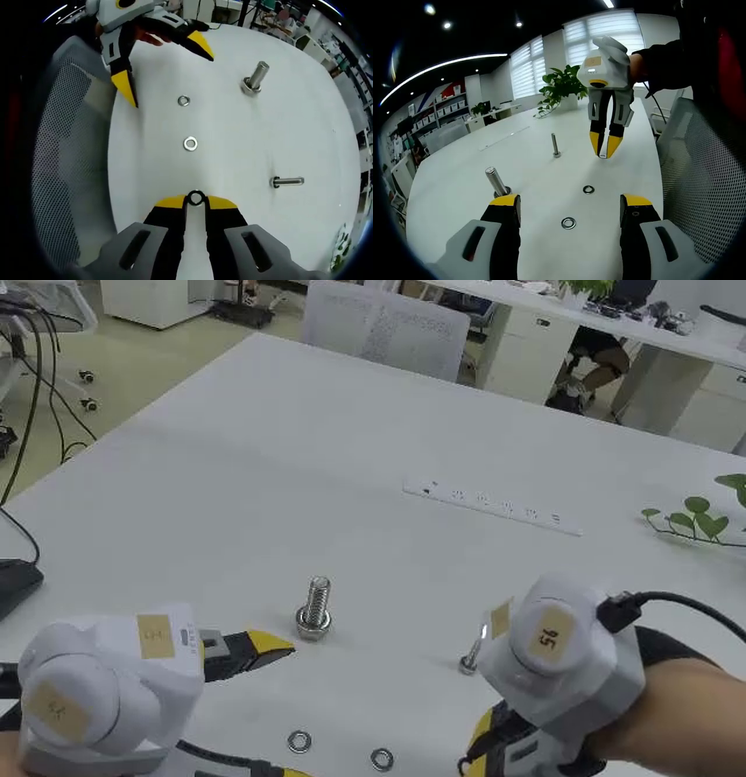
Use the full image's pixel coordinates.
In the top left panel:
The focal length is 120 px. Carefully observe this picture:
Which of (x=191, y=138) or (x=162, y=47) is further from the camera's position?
(x=162, y=47)

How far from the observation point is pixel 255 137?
0.554ft

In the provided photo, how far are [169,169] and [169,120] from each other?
0.227ft

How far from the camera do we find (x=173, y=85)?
7.61 inches

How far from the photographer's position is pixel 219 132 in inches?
6.70

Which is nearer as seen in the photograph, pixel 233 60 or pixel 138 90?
pixel 138 90

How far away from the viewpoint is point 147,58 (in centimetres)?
21.8

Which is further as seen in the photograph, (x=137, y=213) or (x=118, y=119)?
(x=118, y=119)

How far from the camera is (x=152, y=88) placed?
0.627ft

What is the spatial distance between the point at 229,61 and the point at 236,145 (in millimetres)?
187

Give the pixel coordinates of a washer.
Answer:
(195, 198)

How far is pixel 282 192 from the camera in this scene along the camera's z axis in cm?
14.5

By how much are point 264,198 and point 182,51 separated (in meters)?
0.325

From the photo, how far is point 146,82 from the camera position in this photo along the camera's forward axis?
19.6cm

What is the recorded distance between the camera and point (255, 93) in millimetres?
179

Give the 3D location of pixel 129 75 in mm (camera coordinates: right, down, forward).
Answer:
(-73, -80, 118)

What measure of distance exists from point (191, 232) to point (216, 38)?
0.436 m

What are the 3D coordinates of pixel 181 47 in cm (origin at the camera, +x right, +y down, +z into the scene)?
(-2.4, -22.7, 23.0)
